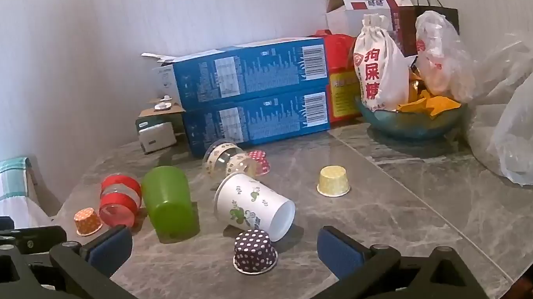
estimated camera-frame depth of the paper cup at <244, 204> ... 33cm
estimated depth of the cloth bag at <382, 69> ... 46cm
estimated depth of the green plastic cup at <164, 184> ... 40cm
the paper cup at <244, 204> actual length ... 10cm
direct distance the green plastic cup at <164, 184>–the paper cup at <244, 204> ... 13cm
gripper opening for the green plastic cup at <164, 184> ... 6cm
